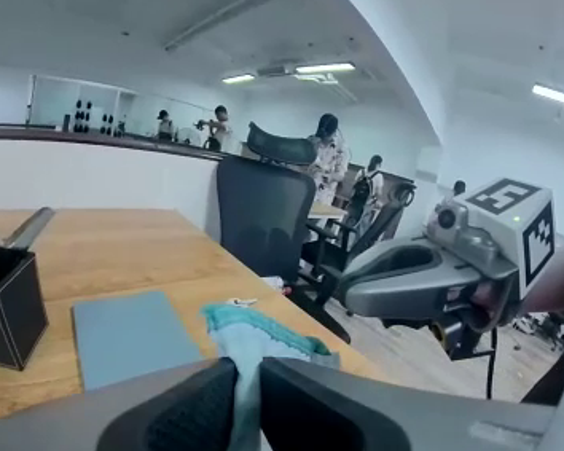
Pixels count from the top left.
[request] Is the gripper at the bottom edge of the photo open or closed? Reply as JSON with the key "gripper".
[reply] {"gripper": "closed"}
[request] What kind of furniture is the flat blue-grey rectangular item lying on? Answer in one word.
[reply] Table
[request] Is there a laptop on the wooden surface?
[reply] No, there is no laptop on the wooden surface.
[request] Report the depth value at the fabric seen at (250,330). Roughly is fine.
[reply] 0.1m
